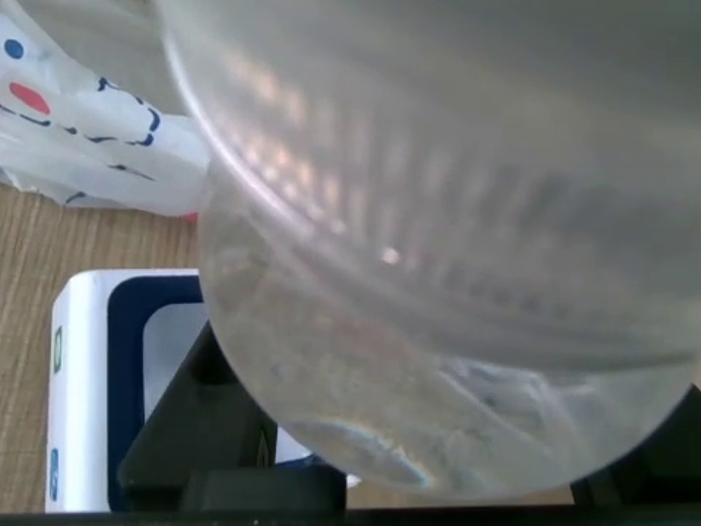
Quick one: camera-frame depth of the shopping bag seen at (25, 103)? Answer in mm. 178 mm.
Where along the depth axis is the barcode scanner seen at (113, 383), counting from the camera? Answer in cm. Around 17.3 cm.
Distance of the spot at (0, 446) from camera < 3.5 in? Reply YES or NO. NO
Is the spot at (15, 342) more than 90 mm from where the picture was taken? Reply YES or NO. YES
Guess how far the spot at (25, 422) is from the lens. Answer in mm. It's roughly 200 mm from the lens.
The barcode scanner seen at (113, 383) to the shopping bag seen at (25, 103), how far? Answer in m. About 0.108 m, straight-line.
